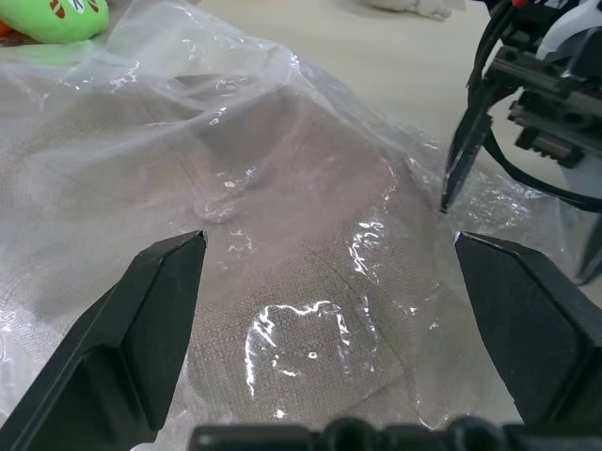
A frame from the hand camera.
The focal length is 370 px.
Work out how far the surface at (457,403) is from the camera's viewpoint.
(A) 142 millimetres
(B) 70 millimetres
(A)
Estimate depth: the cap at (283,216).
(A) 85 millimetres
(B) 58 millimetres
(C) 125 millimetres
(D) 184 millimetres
(D)
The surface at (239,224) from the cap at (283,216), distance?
22 millimetres
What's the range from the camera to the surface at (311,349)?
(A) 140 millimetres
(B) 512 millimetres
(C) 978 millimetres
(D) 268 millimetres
(A)
